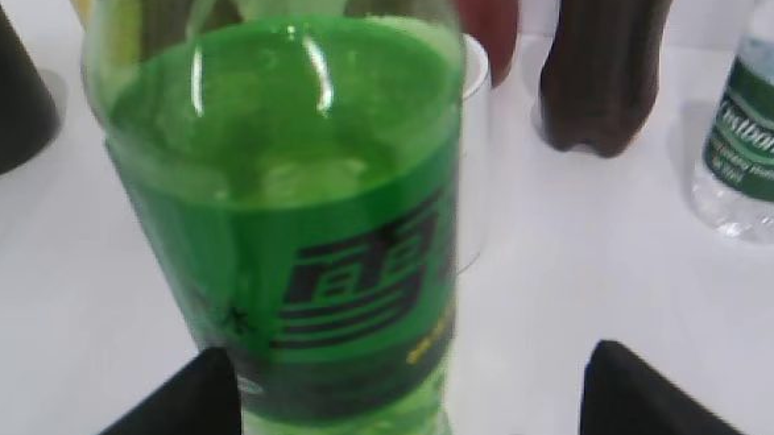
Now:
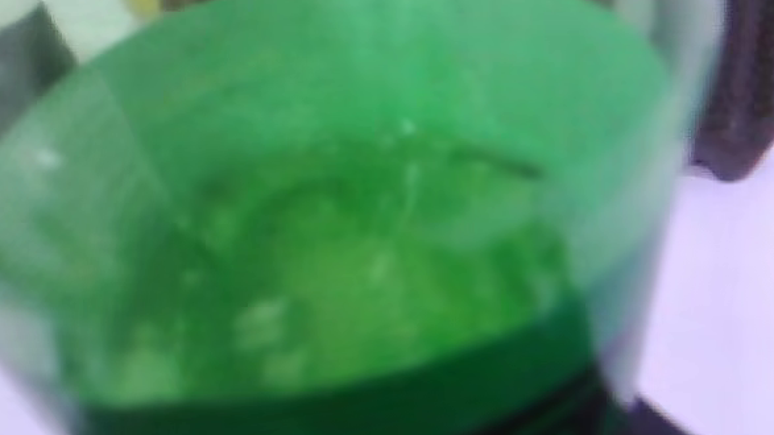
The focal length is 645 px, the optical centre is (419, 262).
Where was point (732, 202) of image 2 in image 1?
[609, 175]
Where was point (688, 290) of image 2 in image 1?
[578, 246]
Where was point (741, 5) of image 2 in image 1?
[617, 16]
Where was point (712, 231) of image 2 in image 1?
[595, 199]
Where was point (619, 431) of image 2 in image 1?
on the gripper
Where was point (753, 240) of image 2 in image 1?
[625, 206]
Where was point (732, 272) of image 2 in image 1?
[610, 231]
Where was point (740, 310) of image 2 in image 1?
[616, 261]
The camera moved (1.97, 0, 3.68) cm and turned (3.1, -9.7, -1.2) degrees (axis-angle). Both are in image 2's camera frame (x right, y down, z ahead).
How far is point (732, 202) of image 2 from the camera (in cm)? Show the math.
In image 1: (609, 175)
Lens distortion: small
Corrected for the turn = (609, 175) rotated by (-3.1, 9.7, 1.2) degrees = (735, 211)
Shift in y = 211 - 202 = 9 px, too small to triangulate
Estimated depth ≈ 22.9 cm
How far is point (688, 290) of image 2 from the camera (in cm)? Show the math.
In image 1: (578, 246)
Lens distortion: small
Corrected for the turn = (578, 246) rotated by (-3.1, 9.7, 1.2) degrees = (700, 286)
Shift in x = 700 - 688 = 12 px
Pixels from centre = 700 - 419 = 281 px
Depth = (focal length × move right - pixels from centre × move ahead) / shift = (645 × 1.97 - 281 × 3.68) / 12 = (1270.65 - 1034.08) / 12 = 236.57 / 12 = 19.7 cm
